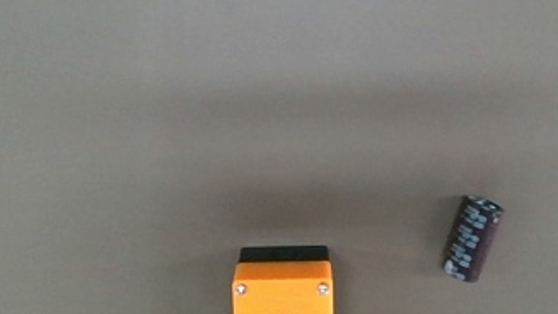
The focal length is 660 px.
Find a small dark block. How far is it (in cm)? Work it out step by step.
Position in the image: (475, 236)
Opposite edges: (457, 277), (484, 198)
Size in pixels = √((484 − 457)² + (277 − 198)²) = 83 px
True size ≈ 6.5 cm
Distance = focal length × true size / size in pixels = 660 × 6.5 / 83 = 51.7 cm
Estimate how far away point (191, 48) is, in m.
0.498
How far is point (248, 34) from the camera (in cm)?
49.7
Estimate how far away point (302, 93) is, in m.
0.506
